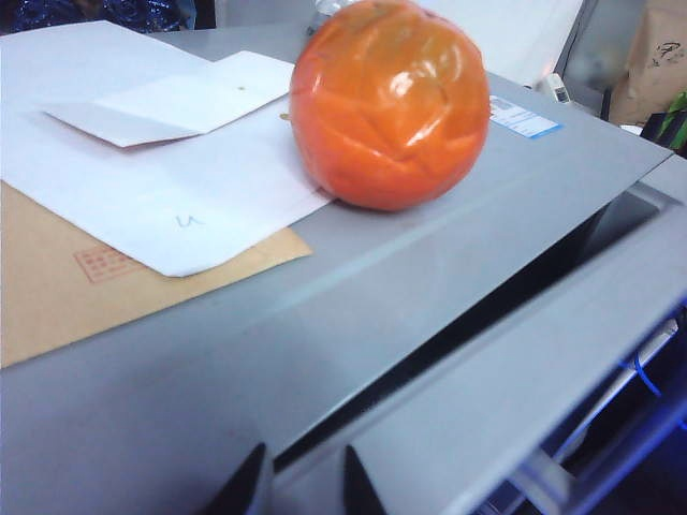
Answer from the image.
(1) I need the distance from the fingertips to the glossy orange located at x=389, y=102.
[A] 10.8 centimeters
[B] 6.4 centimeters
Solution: [A]
